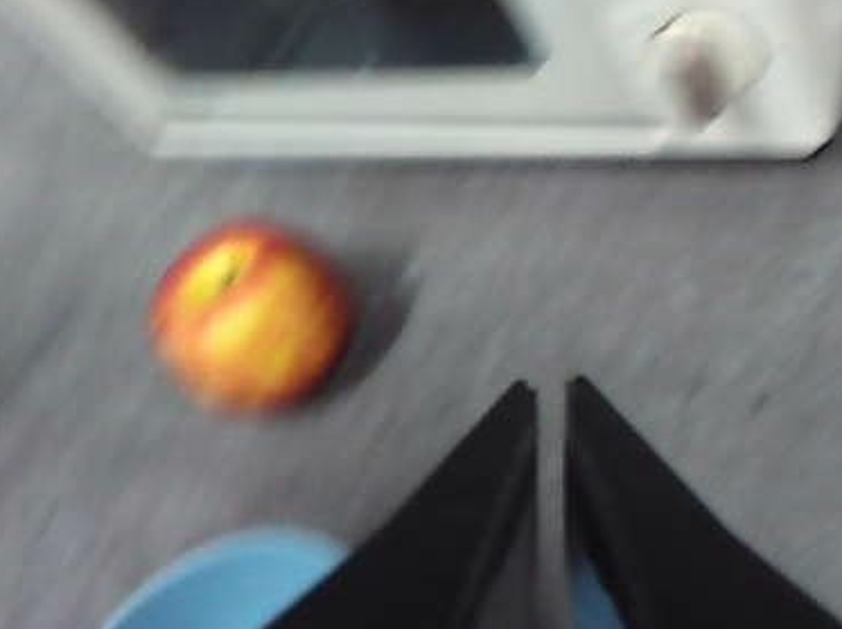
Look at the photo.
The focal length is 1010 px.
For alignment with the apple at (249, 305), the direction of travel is left.
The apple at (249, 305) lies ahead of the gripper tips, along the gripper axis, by 9 inches.
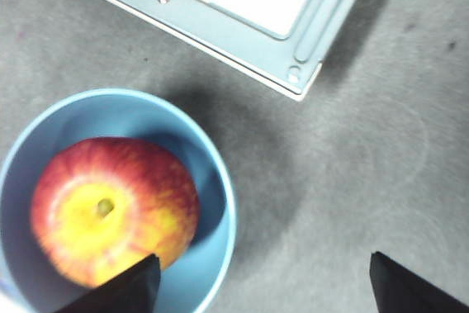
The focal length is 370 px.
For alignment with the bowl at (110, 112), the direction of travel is left.
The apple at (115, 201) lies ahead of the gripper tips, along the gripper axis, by 2 inches.
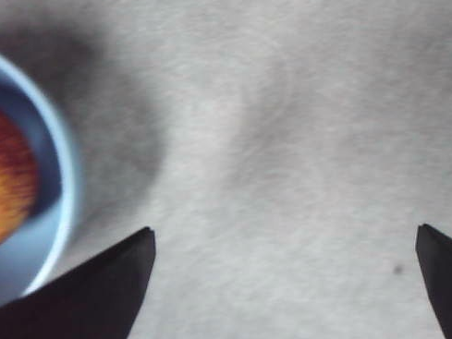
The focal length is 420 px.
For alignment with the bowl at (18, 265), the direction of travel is left.
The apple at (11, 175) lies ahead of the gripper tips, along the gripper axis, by 2 inches.
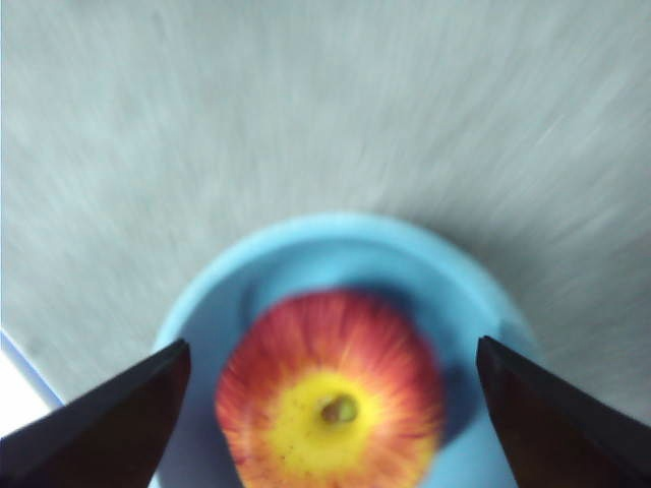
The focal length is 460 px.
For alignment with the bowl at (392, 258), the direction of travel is right.
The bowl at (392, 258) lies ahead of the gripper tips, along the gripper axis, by 2 inches.
